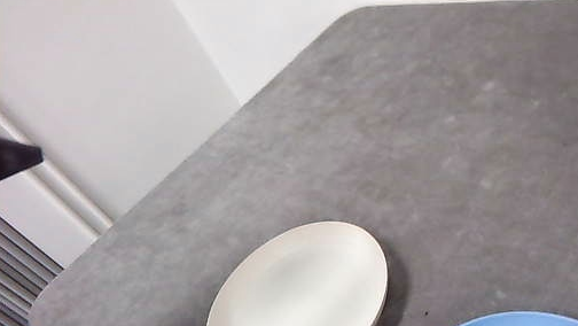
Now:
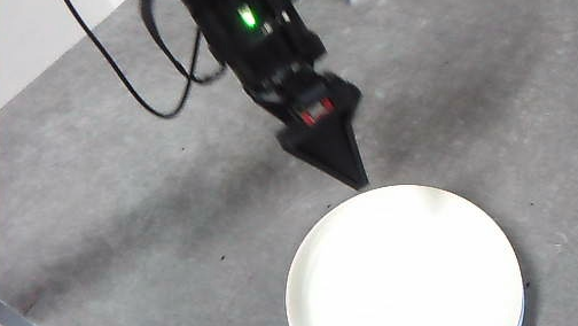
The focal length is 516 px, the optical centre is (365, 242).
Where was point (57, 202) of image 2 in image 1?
[161, 305]
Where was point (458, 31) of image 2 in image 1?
[577, 109]
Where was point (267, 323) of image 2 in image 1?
out of view
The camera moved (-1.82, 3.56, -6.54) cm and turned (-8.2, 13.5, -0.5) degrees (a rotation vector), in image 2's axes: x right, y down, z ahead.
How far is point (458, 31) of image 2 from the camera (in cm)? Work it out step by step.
In image 1: (577, 109)
Lens distortion: small
With the camera's turn undone = (577, 109) rotated by (8.2, -13.5, 0.5) degrees = (453, 40)
Parallax in y = 40 - 31 = 9 px, too small to triangulate
Depth ≈ 65.1 cm
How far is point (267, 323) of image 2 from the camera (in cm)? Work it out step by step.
In image 1: out of view, so can't triangulate
Depth ≈ 48.1 cm
